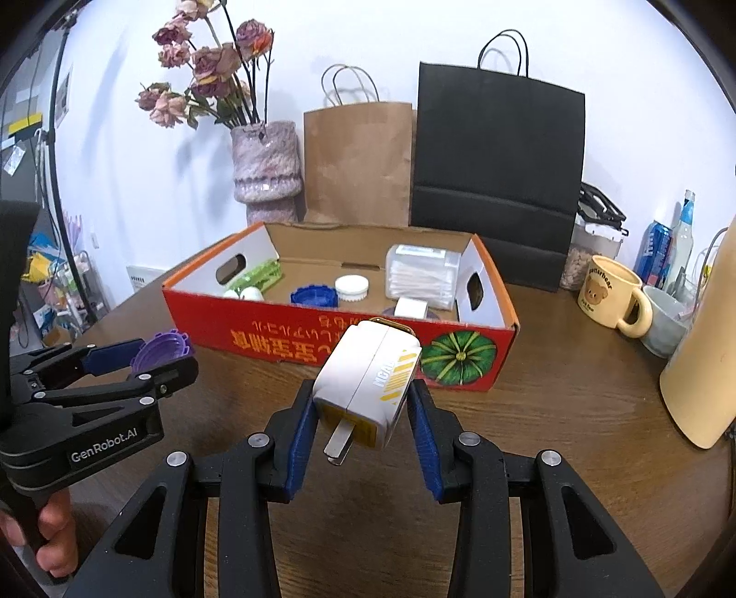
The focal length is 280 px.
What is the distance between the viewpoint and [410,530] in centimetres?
12.8

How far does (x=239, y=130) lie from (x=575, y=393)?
23.23 inches

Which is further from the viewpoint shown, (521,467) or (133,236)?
(133,236)

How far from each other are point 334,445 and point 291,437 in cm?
2.3

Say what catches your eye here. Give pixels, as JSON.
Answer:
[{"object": "tall cream jug", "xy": [704, 359]}, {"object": "mug", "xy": [607, 295]}]

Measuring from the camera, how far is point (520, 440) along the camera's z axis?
0.18 m

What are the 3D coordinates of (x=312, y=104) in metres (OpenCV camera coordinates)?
(-0.101, -0.402, 0.432)

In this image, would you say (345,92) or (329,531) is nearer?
(329,531)

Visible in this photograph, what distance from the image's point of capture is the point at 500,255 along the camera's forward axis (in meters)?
0.38

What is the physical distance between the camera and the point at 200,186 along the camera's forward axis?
0.60 meters

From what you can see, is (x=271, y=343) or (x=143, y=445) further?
(x=271, y=343)

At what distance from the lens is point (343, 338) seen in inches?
4.56

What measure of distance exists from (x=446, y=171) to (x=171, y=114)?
1.529ft

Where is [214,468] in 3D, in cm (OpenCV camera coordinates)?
(-4.3, 4.5, 6.4)

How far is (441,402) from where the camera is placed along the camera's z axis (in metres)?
0.21

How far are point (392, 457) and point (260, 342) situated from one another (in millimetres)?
147

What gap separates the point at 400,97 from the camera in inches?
15.27

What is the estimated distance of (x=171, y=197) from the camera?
641 mm
